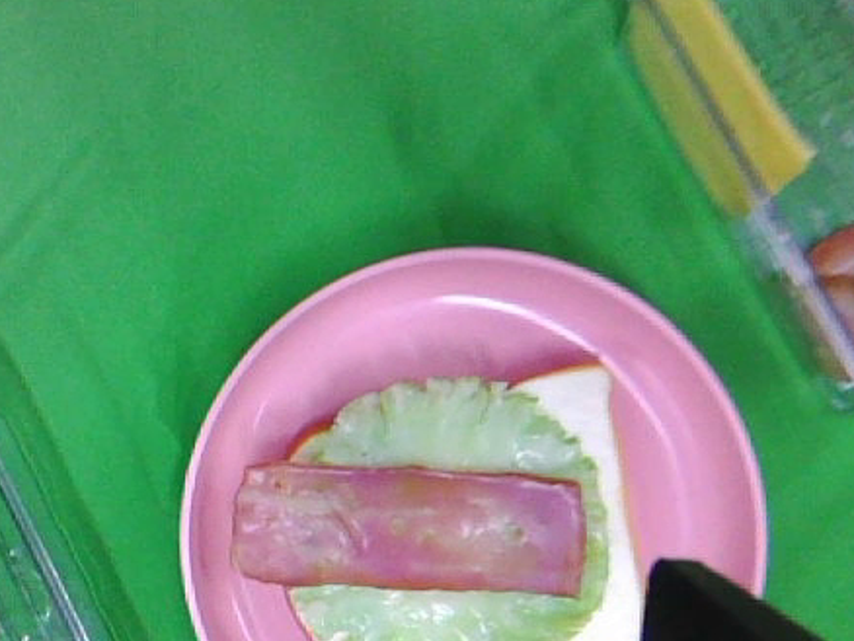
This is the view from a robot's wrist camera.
### left or right for the bacon at [408, 528]
I'd say right.

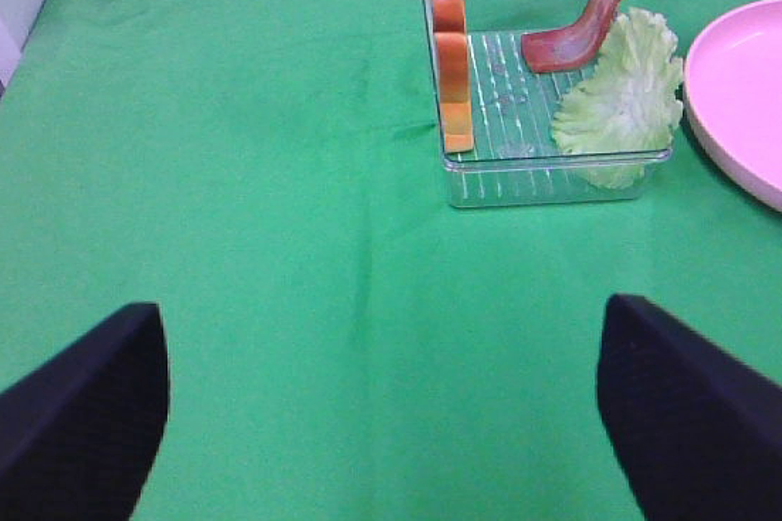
### left or right for the slice at [446, 24]
I'd say right.

